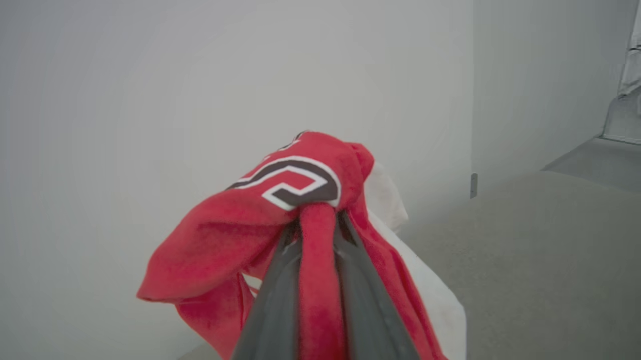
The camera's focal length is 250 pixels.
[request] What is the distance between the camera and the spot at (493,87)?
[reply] About 64.2 cm
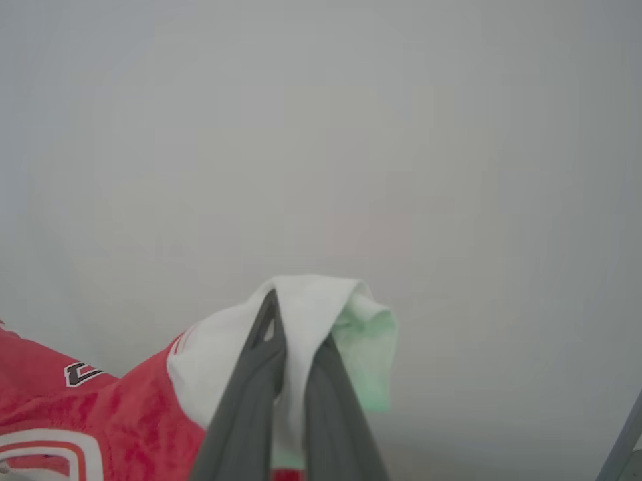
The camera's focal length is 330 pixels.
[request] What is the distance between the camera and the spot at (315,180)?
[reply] About 50.9 cm
